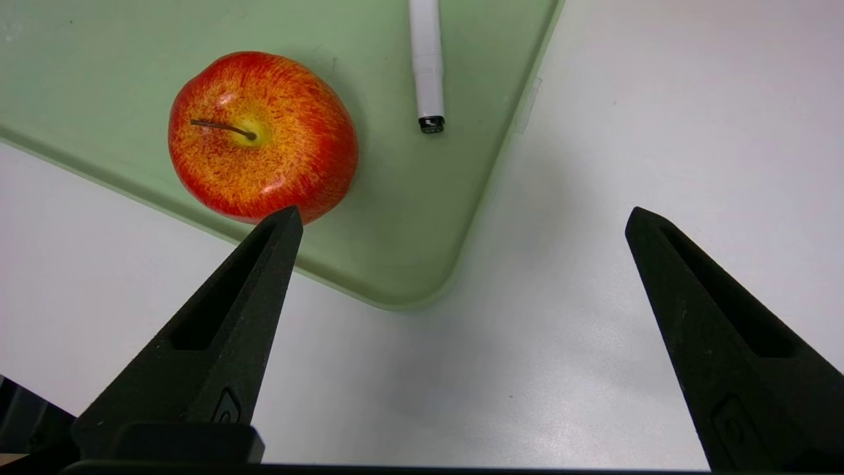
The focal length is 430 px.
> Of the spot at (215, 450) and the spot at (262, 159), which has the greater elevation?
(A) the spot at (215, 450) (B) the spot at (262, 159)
A
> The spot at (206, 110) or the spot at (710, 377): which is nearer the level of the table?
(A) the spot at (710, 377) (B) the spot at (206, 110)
B
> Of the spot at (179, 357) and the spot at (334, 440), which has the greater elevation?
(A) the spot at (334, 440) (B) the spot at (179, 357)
B
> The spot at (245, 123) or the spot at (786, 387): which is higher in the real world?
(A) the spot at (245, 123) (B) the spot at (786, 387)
B
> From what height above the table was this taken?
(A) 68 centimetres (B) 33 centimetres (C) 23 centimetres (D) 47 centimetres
C
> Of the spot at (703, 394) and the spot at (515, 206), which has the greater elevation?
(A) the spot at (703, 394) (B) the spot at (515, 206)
A
